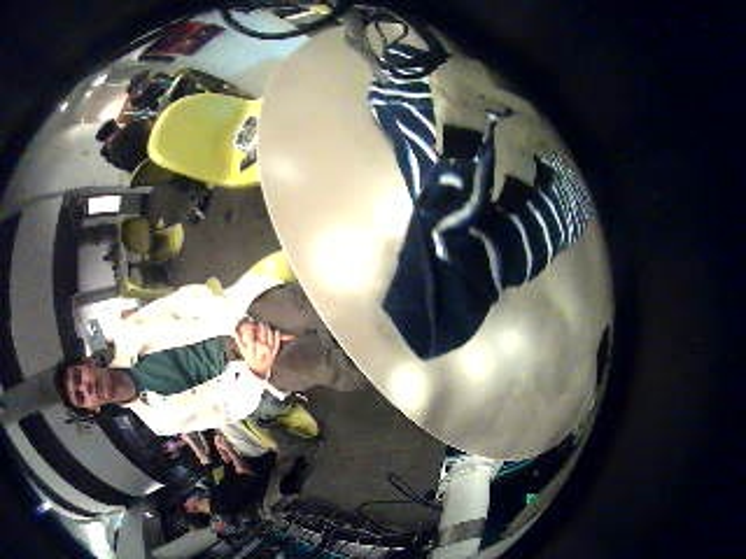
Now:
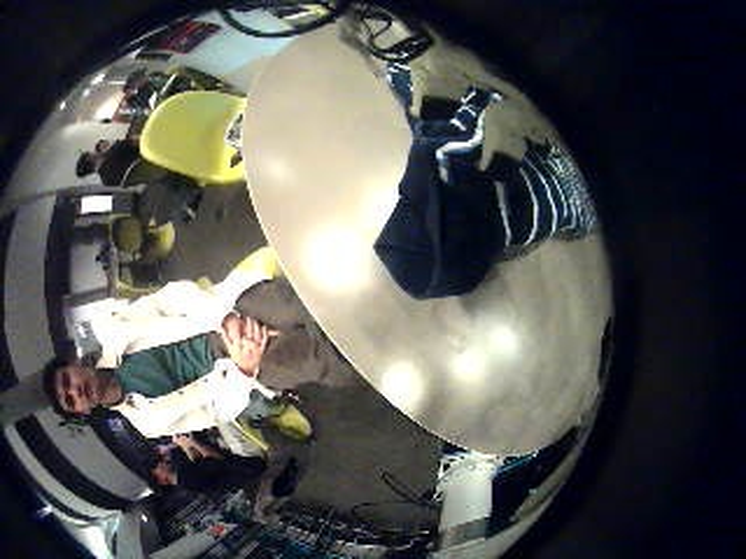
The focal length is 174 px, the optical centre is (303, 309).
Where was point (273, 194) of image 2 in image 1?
[292, 213]
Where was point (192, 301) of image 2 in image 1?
[205, 305]
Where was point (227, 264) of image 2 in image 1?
[237, 266]
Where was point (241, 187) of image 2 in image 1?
[250, 191]
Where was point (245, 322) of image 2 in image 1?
[259, 327]
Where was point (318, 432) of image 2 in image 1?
[324, 432]
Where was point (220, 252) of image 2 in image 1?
[230, 254]
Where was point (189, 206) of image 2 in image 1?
[199, 207]
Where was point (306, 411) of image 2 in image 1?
[313, 411]
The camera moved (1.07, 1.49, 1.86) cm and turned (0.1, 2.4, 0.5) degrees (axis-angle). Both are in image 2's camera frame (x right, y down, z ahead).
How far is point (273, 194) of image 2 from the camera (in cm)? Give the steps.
In image 1: (292, 213)
Lens distortion: too large to triangulate
Depth ≈ 17.4 cm
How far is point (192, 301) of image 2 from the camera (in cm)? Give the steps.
In image 1: (205, 305)
Lens distortion: too large to triangulate
Depth ≈ 50.4 cm
